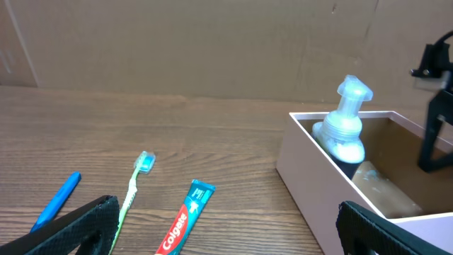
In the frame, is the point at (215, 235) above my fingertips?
No
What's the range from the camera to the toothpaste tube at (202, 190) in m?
0.315 m
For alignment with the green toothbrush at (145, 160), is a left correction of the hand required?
Yes
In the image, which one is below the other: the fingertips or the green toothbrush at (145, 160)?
The fingertips
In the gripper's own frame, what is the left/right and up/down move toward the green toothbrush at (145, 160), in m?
Left by 0.128 m; down by 0.131 m
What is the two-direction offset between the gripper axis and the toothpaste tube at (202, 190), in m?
Left by 0.034 m; down by 0.142 m
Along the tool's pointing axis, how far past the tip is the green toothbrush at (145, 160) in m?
0.229 m
